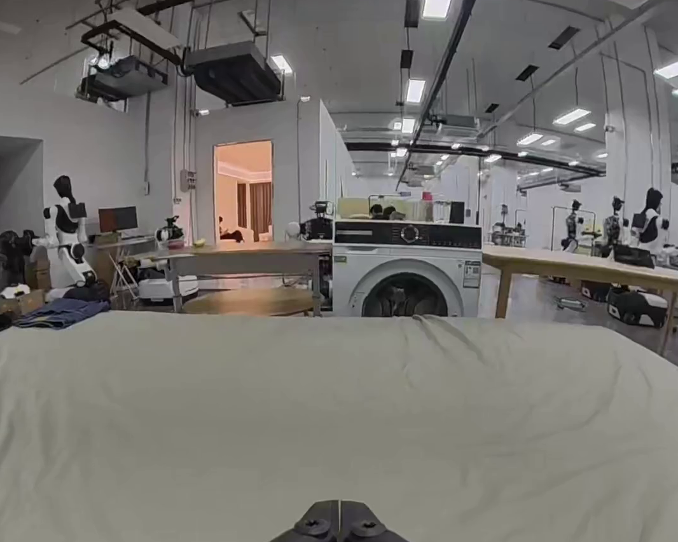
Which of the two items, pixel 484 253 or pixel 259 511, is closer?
pixel 259 511

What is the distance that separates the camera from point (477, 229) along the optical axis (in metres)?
1.359

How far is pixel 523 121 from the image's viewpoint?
7.703 meters

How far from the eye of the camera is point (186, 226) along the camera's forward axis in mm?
6202

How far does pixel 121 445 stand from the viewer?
1.194ft

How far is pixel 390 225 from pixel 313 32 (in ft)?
24.305

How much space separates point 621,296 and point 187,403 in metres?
4.390

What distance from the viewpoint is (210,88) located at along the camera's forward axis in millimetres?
5238

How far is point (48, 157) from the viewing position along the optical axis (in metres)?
3.869

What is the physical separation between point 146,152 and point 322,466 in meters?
6.736

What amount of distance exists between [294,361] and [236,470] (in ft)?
1.086

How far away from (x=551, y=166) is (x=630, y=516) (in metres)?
8.600

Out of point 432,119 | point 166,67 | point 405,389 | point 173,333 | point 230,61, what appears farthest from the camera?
point 432,119

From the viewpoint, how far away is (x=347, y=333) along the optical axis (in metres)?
0.853

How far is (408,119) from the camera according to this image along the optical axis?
8.309m

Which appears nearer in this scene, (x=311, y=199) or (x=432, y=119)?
(x=311, y=199)

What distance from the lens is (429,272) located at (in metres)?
1.381

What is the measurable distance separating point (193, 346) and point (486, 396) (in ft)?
2.002

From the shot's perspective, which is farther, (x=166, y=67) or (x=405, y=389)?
(x=166, y=67)

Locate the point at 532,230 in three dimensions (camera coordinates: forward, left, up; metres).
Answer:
(7.312, -4.218, 1.038)

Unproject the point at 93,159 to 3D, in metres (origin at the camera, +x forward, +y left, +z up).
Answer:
(4.768, 3.785, 1.953)

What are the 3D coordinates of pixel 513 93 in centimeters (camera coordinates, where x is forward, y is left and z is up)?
(814.1, -440.3, 481.5)

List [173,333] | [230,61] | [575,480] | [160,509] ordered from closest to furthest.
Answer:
[160,509], [575,480], [173,333], [230,61]
